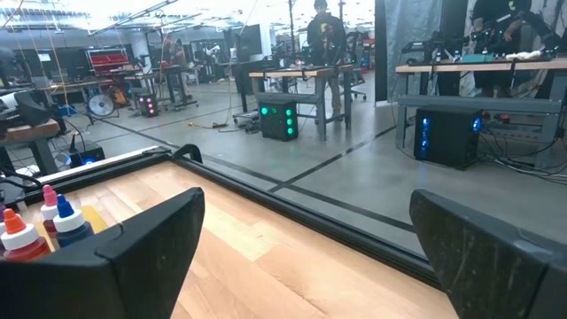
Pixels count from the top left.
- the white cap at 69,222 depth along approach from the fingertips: 17.9 cm.
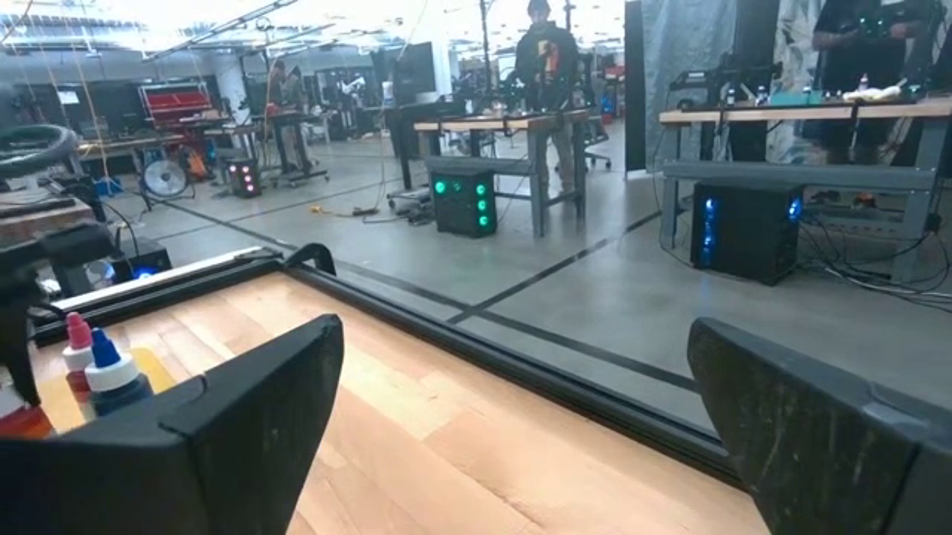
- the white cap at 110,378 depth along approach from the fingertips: 17.8 cm.
